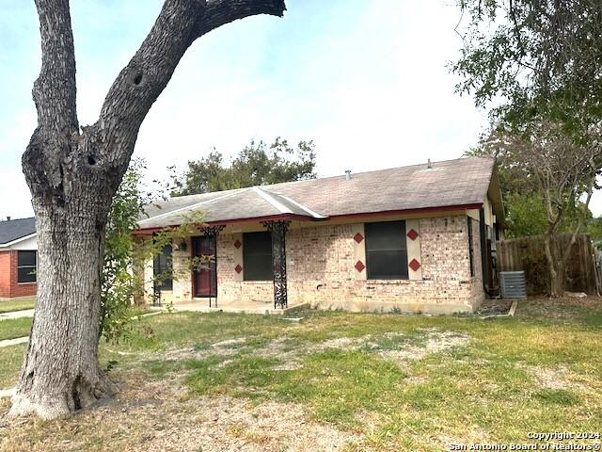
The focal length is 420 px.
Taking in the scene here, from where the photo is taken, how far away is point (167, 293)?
46.8ft

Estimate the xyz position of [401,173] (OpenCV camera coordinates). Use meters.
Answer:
(3.38, -1.76, 14.30)

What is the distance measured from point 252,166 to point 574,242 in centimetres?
2602

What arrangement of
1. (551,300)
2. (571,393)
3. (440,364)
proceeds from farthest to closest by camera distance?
(551,300) → (440,364) → (571,393)

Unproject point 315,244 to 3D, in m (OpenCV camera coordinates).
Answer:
(0.41, 0.52, 12.03)

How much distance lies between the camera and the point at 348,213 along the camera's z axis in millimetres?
11125

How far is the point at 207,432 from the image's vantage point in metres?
3.62

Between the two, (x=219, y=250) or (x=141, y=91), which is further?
(x=219, y=250)

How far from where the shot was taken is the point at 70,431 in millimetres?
3689

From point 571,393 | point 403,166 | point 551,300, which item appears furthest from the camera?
point 403,166

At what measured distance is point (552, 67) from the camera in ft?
21.7

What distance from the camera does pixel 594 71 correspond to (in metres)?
6.37

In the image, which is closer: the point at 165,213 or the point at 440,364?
the point at 440,364

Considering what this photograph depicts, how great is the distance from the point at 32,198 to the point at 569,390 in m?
5.74

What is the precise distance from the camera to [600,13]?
19.2ft

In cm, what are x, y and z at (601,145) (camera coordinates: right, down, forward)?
(790, -211, 1113)

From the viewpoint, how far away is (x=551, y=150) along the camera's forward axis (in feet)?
39.5

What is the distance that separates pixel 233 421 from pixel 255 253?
909 centimetres

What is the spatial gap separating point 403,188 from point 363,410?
29.6 ft

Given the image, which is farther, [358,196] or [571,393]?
[358,196]

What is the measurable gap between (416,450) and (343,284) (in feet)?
27.8

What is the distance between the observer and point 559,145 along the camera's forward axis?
38.5 ft

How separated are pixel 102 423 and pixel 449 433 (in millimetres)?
3029
